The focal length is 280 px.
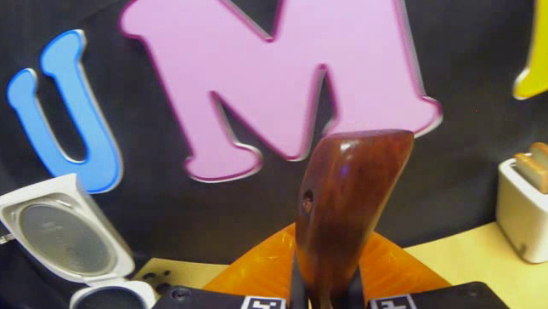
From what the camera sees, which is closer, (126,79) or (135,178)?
(126,79)

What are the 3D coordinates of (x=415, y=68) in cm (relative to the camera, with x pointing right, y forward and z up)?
(16.6, 27.8, 11.2)

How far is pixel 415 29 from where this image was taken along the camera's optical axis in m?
0.251

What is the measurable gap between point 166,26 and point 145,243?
0.550m

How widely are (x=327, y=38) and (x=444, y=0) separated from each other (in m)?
0.158

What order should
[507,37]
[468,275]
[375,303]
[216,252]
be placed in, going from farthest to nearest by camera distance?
[216,252] > [468,275] > [507,37] > [375,303]

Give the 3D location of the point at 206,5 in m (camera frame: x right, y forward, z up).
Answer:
(-0.081, 0.251, 0.177)

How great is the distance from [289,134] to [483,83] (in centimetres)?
28.7

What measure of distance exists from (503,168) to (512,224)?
0.447 ft

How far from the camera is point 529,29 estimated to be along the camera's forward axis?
223 mm

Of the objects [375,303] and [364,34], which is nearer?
[375,303]

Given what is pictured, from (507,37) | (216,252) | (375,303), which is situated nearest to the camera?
(375,303)

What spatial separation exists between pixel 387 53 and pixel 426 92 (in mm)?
81

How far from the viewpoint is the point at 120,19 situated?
265 millimetres

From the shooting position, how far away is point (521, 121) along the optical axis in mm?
324

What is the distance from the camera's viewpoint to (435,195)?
415 millimetres

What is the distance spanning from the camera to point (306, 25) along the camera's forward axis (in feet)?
0.846

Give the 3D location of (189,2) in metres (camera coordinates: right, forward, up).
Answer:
(-0.101, 0.250, 0.181)

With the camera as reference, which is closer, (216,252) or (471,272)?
(471,272)

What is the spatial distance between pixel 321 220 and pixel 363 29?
0.263m

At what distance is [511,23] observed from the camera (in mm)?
225

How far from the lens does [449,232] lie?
47.8cm

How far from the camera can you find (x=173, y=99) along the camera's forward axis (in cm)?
32.2
